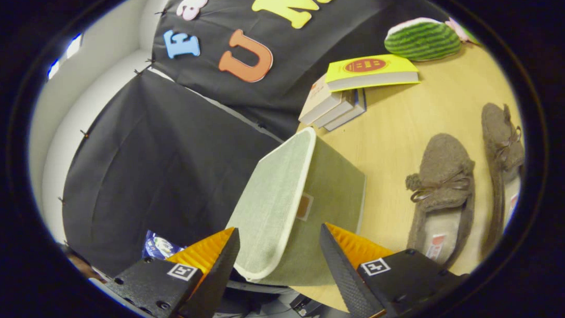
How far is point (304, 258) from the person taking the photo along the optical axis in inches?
6.78

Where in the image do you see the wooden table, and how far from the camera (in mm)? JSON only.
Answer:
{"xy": [400, 124], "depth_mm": 303}

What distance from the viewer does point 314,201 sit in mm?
218

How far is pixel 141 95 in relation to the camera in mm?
903

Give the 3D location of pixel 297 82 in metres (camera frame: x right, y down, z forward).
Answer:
(0.081, -0.452, 0.793)

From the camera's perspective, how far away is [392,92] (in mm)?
366

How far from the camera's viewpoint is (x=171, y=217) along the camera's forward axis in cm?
85.2

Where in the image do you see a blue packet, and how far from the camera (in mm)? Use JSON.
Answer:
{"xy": [159, 247], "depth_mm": 590}

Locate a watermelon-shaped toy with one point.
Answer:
(421, 38)

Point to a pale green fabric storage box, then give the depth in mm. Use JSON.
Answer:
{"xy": [333, 187], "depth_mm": 250}

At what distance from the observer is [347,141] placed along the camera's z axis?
1.535 ft

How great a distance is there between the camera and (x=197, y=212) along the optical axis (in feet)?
3.06

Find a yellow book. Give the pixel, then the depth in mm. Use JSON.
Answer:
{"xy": [373, 70], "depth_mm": 345}

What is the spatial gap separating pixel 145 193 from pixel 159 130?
498 mm

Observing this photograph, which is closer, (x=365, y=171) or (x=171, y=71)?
(x=365, y=171)

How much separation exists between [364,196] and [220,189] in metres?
0.91

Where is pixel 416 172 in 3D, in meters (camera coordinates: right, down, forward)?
(0.227, 0.024, 0.222)

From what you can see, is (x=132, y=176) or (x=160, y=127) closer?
(x=132, y=176)

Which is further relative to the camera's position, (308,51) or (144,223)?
(144,223)

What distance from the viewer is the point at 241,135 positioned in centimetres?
109.4

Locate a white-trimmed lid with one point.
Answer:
(276,198)

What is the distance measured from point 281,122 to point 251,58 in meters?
0.53

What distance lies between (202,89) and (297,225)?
49.14 inches
